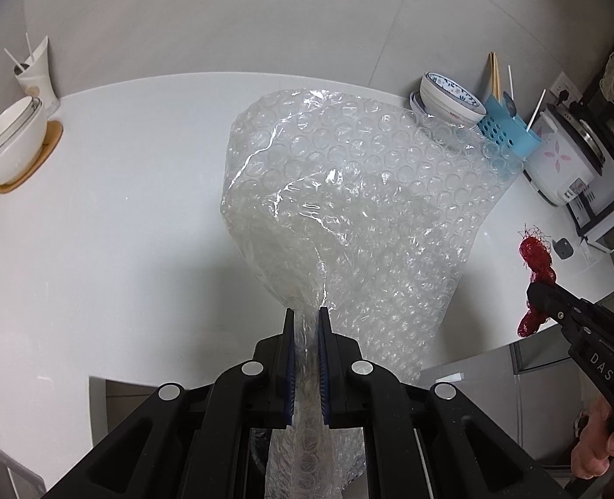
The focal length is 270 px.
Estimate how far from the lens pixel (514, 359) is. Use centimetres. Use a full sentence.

The camera is separated from pixel (514, 359) by 117.2 cm.

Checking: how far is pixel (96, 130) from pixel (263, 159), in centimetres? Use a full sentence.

A straight line from pixel (96, 130) to pixel (263, 159) would be 39.8 cm long.

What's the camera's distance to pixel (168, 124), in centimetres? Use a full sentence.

From where the picture was taken, pixel (168, 124) is about 34.3 cm away.

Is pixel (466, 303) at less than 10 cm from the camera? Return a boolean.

False

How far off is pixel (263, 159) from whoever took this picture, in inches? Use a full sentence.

Pixel (263, 159) is at a depth of 6.1 in.

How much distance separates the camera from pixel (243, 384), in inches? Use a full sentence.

The range from the camera to pixel (243, 384) is 2.7 in.

